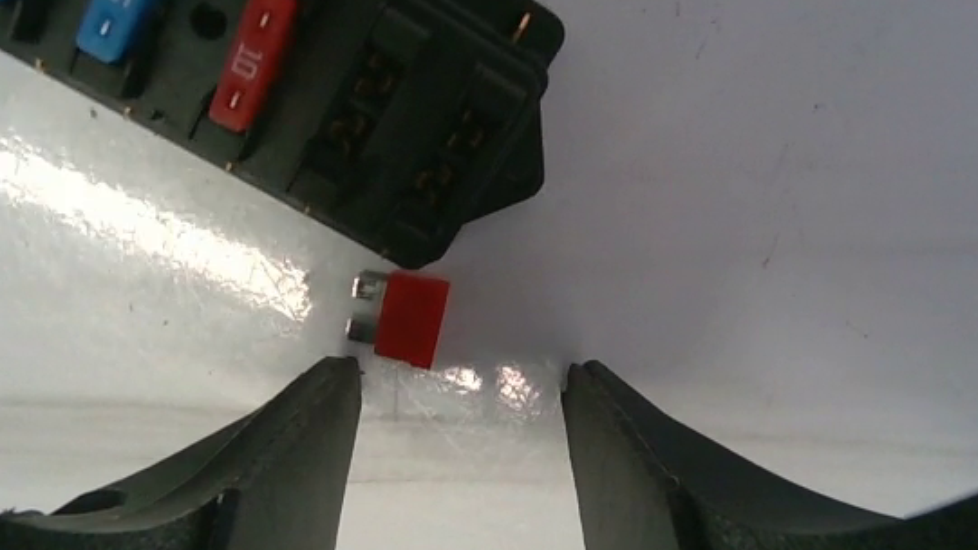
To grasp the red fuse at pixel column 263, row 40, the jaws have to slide left.
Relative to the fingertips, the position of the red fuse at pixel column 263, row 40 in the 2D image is higher.
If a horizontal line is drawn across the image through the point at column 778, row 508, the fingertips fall above it.
